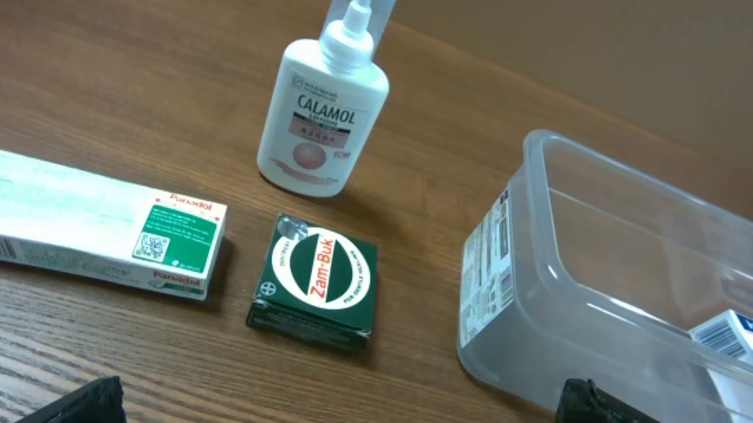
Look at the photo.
[request] Cutting the print down the middle and keeping only the left piece, would you still have most of the white-and-green carton @ (39, 214)?
[reply] yes
[request] Suppose the right side of the image were blacked out. Would the white-and-green carton @ (39, 214) be hidden?
[reply] no
